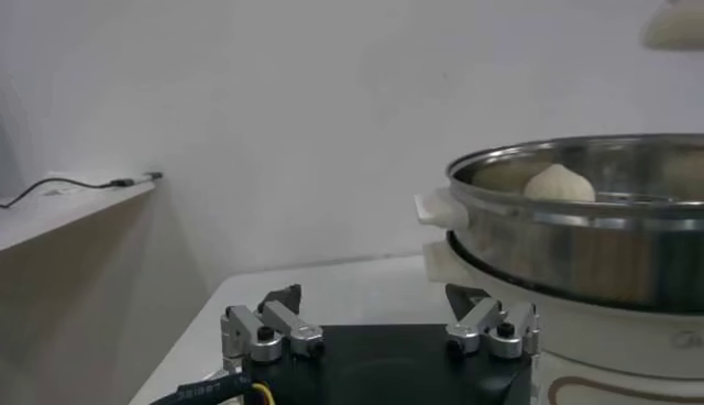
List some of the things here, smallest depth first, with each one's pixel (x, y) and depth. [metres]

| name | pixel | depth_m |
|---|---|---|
| stainless steel steamer basket | [640, 245] | 0.222 |
| white electric steamer pot | [615, 283] | 0.235 |
| black cable | [122, 183] | 0.616 |

